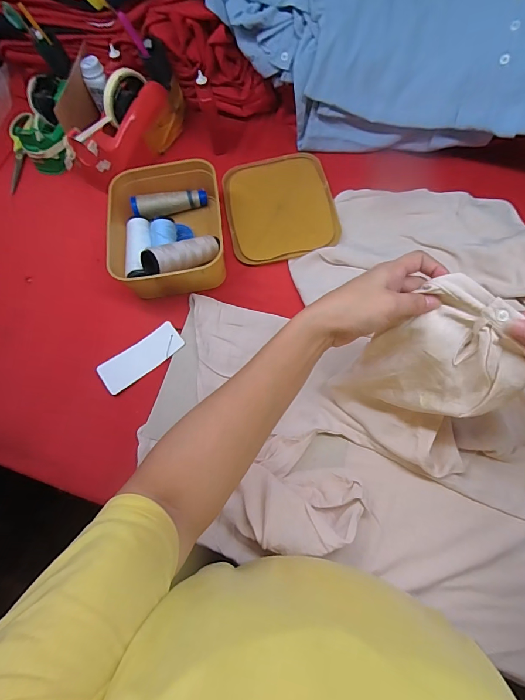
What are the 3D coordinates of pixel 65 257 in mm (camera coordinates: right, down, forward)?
(-339, -160, 621)

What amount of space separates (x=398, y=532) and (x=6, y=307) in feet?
1.974

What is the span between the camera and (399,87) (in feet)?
1.691

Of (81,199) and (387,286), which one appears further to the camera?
(81,199)

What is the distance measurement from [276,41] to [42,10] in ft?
1.292

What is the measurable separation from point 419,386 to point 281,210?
0.360 meters

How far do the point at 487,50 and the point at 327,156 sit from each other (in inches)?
9.63

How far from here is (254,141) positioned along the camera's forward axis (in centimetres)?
64.6

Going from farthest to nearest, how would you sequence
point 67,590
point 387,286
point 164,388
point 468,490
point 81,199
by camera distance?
point 81,199 → point 164,388 → point 468,490 → point 387,286 → point 67,590

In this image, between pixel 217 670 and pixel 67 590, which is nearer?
pixel 217 670

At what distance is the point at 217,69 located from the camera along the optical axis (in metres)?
0.603

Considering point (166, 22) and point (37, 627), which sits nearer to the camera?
point (37, 627)

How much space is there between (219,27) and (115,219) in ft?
1.074

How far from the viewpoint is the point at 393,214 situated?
1.775 feet

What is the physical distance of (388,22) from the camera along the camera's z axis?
19.02 inches

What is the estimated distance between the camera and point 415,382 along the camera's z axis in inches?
14.83

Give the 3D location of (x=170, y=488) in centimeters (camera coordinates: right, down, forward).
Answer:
(-7.2, 10.9, 28.2)

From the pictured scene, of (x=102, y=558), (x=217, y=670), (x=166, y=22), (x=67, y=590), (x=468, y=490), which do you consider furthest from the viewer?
(x=166, y=22)

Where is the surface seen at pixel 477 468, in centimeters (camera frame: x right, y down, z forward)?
(25.1, 13.8, 42.0)

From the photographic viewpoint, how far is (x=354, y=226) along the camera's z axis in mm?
550

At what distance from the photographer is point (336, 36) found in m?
0.492

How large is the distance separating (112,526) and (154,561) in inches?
1.52

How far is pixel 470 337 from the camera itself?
338mm
